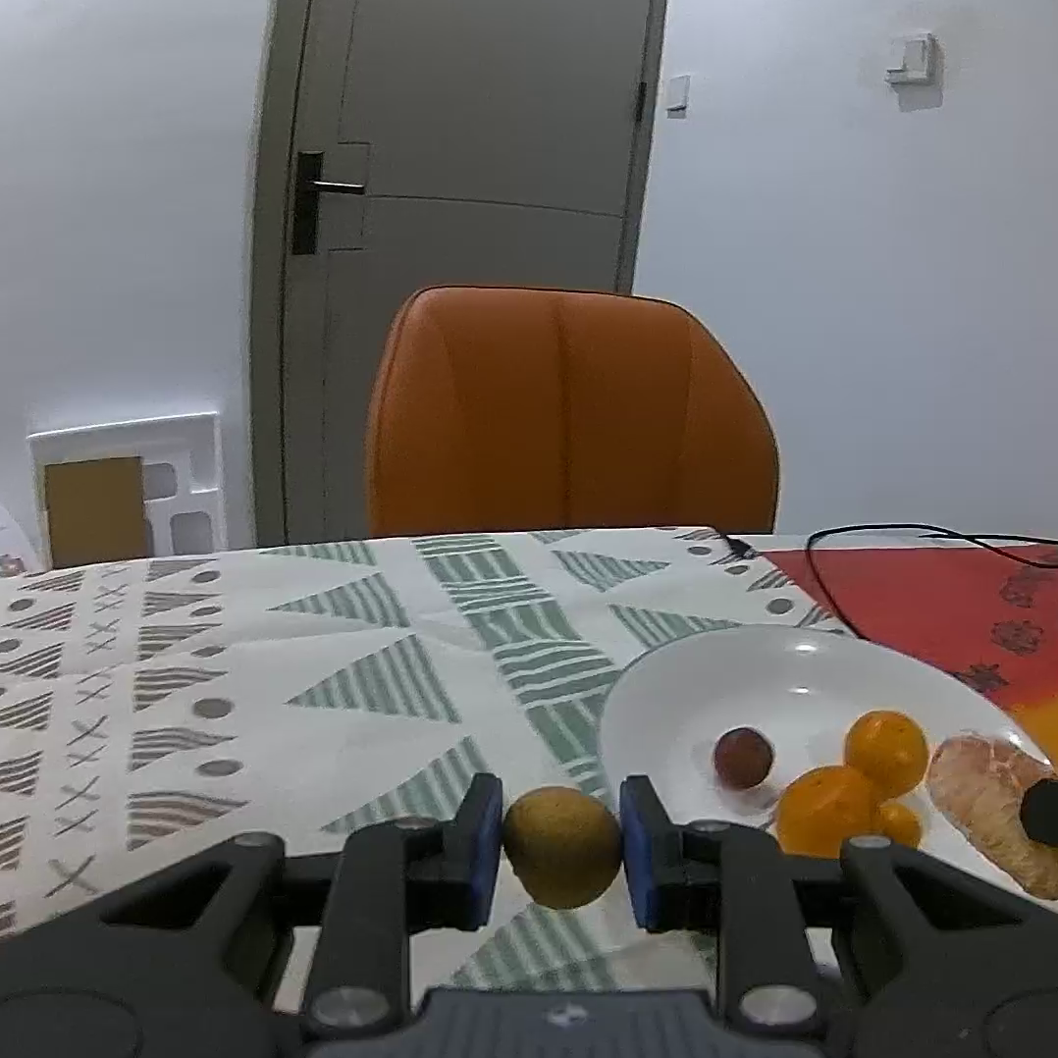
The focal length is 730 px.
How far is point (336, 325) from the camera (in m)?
1.43
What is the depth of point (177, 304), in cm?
127.6
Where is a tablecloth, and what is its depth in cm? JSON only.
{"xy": [81, 690], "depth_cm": 29.7}
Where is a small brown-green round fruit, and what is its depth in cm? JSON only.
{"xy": [562, 847], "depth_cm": 12.7}
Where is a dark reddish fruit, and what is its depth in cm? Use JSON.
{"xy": [743, 757], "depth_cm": 28.4}
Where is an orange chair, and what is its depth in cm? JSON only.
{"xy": [567, 416], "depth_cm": 77.0}
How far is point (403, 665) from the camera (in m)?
0.35
